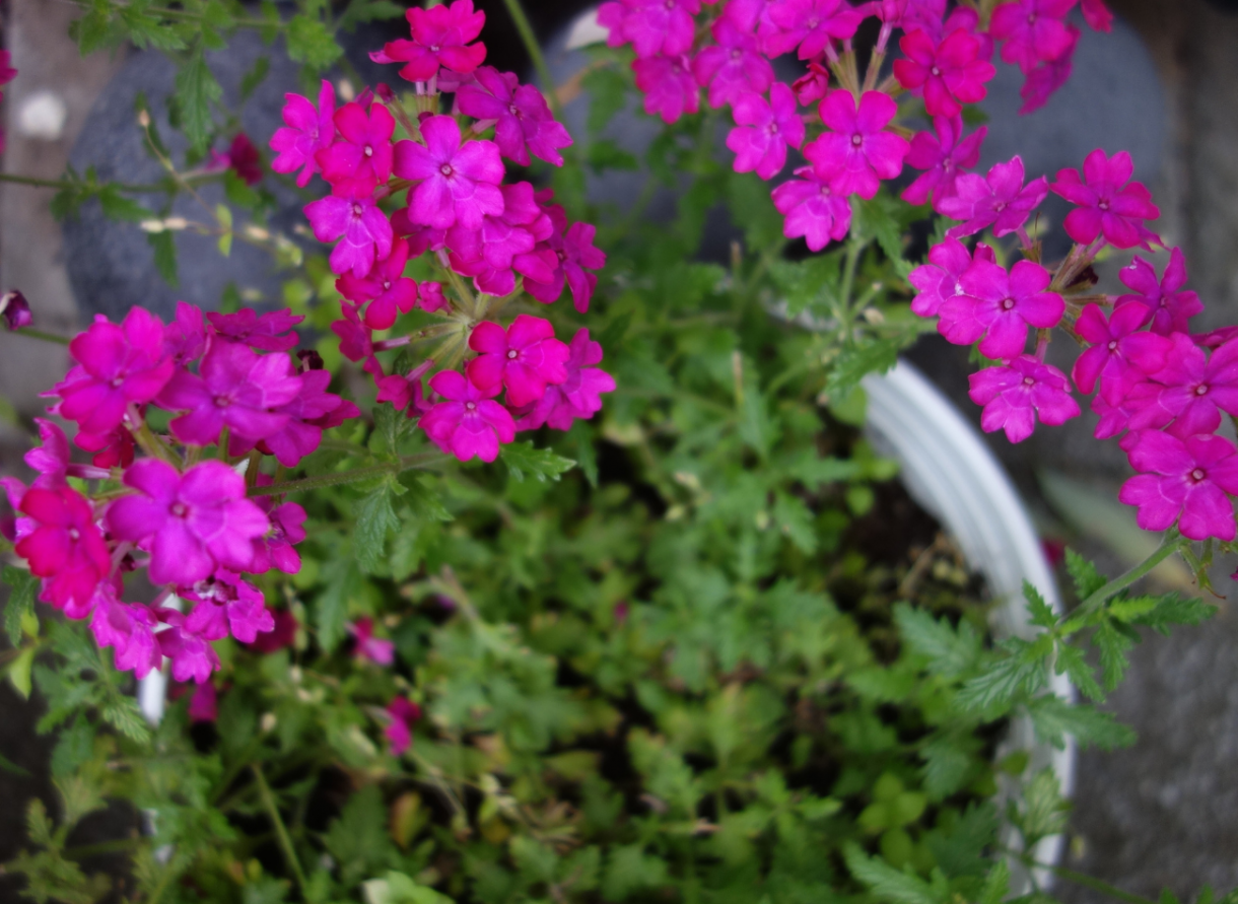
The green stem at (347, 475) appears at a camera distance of 164 millimeters.
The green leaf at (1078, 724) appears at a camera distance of 195 millimeters.
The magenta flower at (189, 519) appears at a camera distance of 146 millimeters.
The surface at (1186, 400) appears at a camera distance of 155 millimeters.
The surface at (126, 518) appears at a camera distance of 145 millimeters.
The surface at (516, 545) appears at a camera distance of 247 millimeters.
